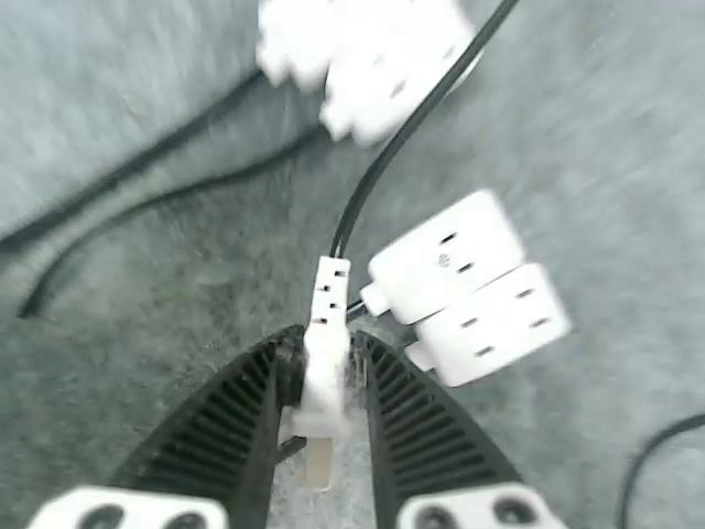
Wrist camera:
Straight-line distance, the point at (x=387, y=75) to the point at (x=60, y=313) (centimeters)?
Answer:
14.0 centimetres
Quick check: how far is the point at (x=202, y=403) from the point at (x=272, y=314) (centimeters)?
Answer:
8.9 centimetres
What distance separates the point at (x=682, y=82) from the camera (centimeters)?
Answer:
20.4 centimetres
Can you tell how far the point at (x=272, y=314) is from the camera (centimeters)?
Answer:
18.3 centimetres
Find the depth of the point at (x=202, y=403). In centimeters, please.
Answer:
9.5 centimetres
